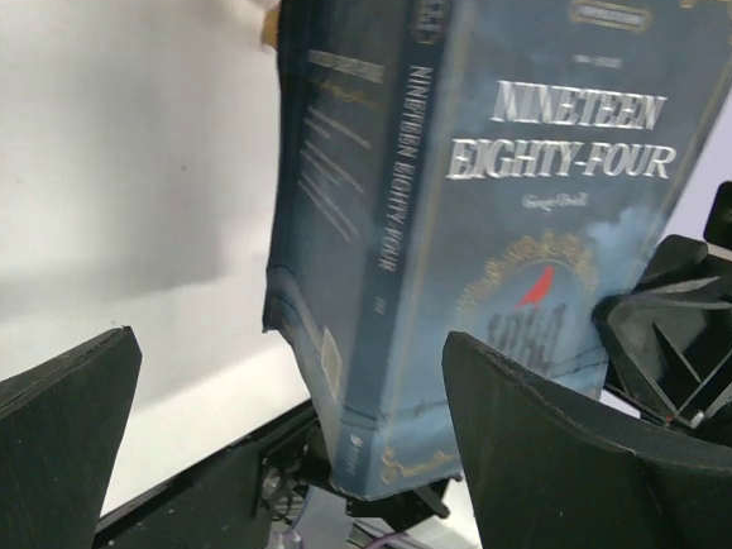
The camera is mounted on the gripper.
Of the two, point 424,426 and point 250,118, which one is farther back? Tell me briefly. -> Comparing how far point 424,426 and point 250,118 are from the camera, the farther is point 250,118.
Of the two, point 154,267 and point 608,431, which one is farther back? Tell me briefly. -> Comparing how far point 154,267 and point 608,431 are from the camera, the farther is point 154,267.
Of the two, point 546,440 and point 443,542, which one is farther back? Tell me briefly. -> Comparing how far point 546,440 and point 443,542 are from the camera, the farther is point 443,542.
